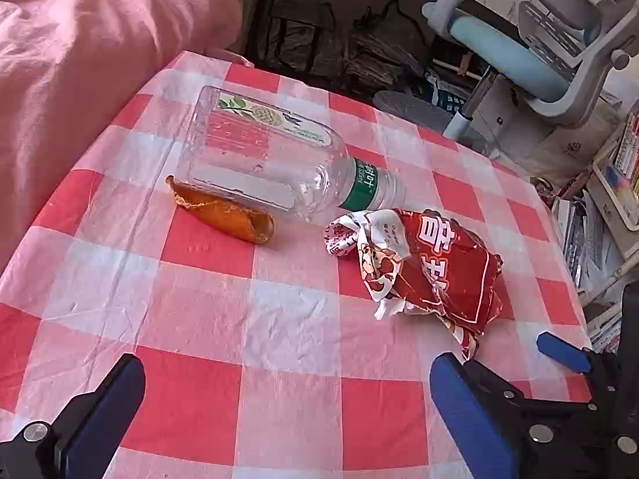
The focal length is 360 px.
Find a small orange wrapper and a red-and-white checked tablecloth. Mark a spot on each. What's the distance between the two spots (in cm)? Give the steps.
Small orange wrapper: pixel (224, 214), depth ≈ 21.6 cm
Red-and-white checked tablecloth: pixel (288, 461), depth ≈ 15.8 cm
Offset across the image ≈ 13.3 cm
Depth offset = 21.6 − 15.8 = 5.8 cm
Total distance = √(offset across the image² + depth offset²) = √(13.3² + 5.8²) = 14.5 cm
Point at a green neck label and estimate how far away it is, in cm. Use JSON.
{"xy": [360, 186], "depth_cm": 23.4}
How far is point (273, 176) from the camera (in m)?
0.220
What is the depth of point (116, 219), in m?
0.208
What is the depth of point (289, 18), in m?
1.116
